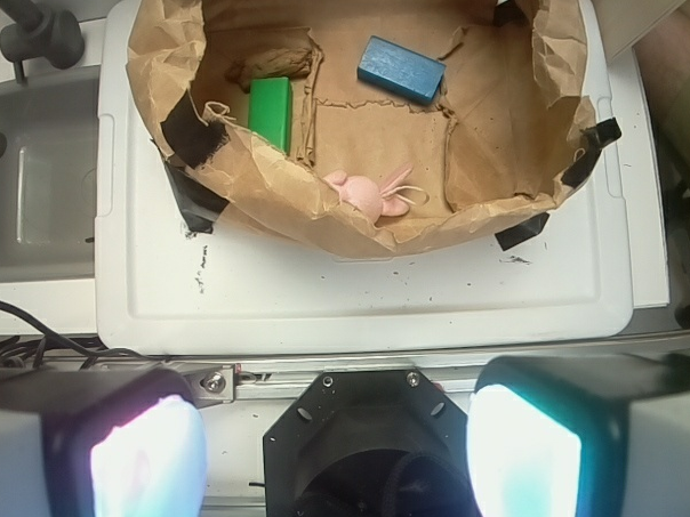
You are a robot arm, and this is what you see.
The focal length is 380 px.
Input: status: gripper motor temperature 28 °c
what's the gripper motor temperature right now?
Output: the gripper motor is at 28 °c.
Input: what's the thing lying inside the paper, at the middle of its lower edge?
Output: it's a small pink toy that looks like a bunny with long ears.
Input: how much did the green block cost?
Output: i can't tell what the green block cost from a photo.
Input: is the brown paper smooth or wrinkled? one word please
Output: wrinkled
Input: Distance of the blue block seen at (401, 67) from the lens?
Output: 11.2 inches
